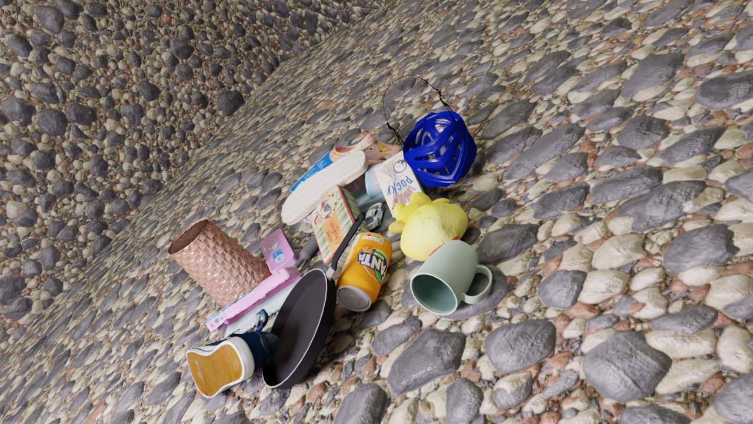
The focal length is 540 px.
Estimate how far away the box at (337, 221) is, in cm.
120.1
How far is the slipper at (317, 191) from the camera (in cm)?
132.9
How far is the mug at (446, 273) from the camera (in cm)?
85.1
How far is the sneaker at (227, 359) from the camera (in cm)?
105.8
